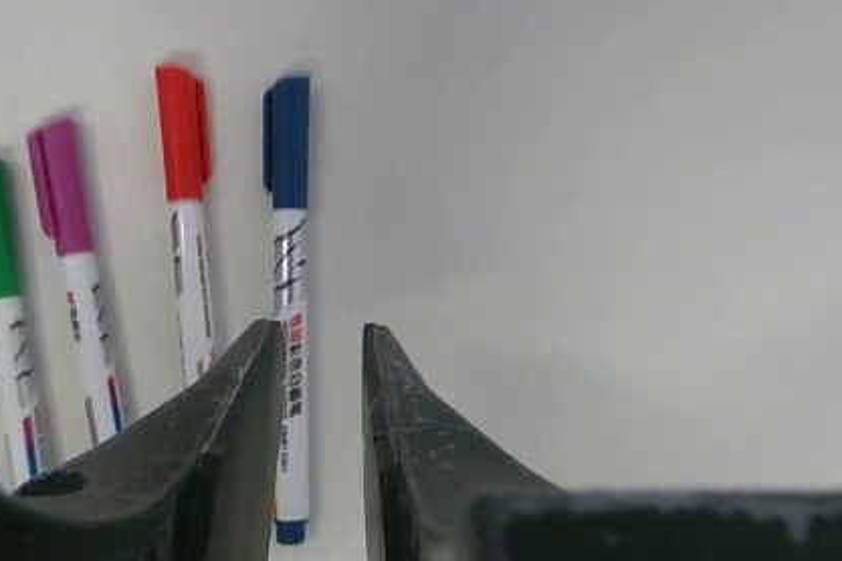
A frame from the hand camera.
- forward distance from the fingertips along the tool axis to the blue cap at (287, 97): 10.7 centimetres
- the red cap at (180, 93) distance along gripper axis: 10.5 centimetres
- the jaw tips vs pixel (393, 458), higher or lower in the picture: higher
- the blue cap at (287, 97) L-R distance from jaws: left by 2.3 centimetres
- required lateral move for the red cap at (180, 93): left
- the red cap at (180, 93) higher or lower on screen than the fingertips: higher
